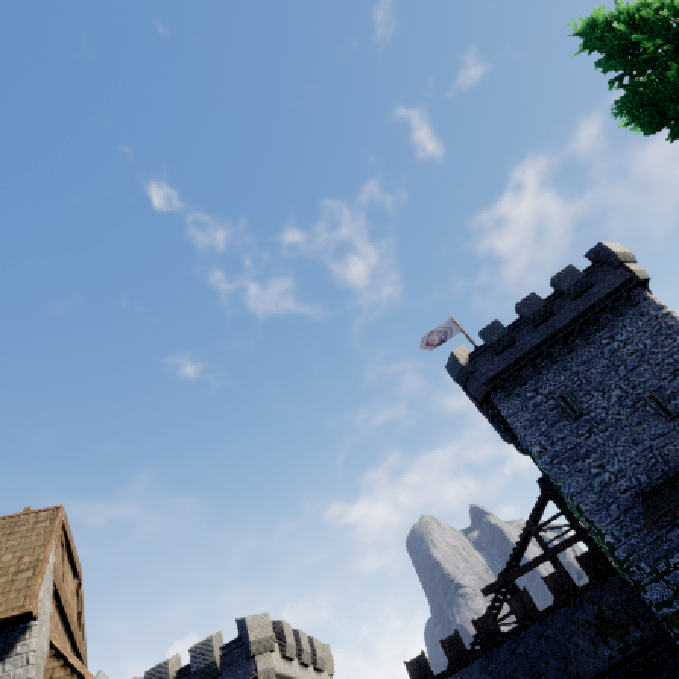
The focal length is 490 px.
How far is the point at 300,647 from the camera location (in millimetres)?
28891

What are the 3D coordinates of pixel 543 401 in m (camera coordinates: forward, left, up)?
(24.71, -10.66, -3.25)

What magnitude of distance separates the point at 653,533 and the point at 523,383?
8.91 m

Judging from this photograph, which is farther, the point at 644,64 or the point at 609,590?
the point at 609,590

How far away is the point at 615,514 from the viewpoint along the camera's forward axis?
20570 mm

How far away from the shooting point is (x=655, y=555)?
19.1 metres

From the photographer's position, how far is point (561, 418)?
78.1 ft

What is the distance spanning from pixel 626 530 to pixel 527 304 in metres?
12.3

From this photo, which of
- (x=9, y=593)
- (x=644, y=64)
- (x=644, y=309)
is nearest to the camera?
(x=644, y=64)

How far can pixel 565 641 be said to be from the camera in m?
20.8

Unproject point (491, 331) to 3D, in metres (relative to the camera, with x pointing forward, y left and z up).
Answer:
(27.26, -8.76, 0.41)

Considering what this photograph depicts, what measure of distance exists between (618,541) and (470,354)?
11789 millimetres

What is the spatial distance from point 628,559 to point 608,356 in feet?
31.4

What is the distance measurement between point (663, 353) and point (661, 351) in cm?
10

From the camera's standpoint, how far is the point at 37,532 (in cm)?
999

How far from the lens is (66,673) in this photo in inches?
308

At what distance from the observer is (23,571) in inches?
341

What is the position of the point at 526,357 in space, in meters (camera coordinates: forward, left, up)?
(26.01, -10.29, -1.01)

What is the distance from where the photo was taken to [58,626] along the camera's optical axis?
32.3 ft

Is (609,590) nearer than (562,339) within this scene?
Yes

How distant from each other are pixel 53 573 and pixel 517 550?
886 inches

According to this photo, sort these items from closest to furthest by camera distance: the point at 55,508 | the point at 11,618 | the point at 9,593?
the point at 11,618
the point at 9,593
the point at 55,508

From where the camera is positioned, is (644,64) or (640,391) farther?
(640,391)
